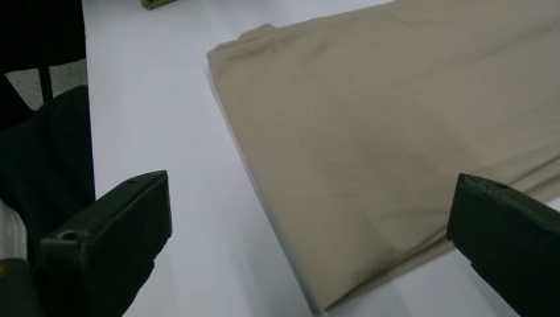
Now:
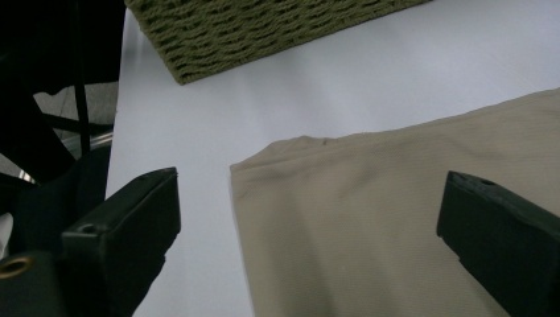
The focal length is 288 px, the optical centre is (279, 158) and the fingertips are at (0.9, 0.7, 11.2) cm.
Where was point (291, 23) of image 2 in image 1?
out of view
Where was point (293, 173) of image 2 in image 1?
[263, 49]
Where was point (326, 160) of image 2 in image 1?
[290, 36]
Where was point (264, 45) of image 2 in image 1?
out of view
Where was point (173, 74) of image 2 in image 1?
[141, 0]
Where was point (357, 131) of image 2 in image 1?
[312, 16]
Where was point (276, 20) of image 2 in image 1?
out of view
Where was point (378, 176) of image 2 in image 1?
[333, 43]
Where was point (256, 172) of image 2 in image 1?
[232, 51]
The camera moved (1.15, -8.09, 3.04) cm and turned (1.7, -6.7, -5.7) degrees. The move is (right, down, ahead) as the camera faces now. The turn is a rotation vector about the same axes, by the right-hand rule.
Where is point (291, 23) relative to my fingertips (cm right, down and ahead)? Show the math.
In image 1: out of view, so can't triangulate
Depth: about 24.8 cm
Right of the camera = (x - centre x) * depth / focal length = (291 - 279) * 24.8 / 288 = 1.0 cm
Down from the camera = (y - centre y) * depth / focal length = (23 - 158) * 24.8 / 288 = -11.6 cm
From the fingertips = (right, down, depth) - fingertips = (1.0, -11.6, 24.8) - (0.9, 0.7, 11.2) = (0.1, -12.3, 13.6) cm
Between the fingers? no
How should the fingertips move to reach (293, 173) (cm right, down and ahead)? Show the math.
In image 1: (263, 49)
Lens distortion: small
Without the rotation = (263, 49) rotated by (-1.7, 6.7, 5.7) degrees = (307, 59)
Shift in y = 59 - 173 = -114 px
Pixels from centre = 59 - 158 = -99 px
Depth = (focal length * move down - pixels from centre * move ahead) / shift = (288 * (-8.09) - (-99) * 3.04) / (-114) = (-2329.92 - (-300.96)) / (-114) = -2028.96 / (-114) = 17.8 cm
Right of the camera = (x - centre x) * depth / focal length = (293 - 279) * 17.8 / 288 = 0.9 cm
Down from the camera = (y - centre y) * depth / focal length = (173 - 158) * 17.8 / 288 = 0.9 cm
From the fingertips = (right, down, depth) - fingertips = (0.9, 0.9, 17.8) - (0.9, 0.7, 11.2) = (0.0, 0.2, 6.6) cm
Between the fingers? no
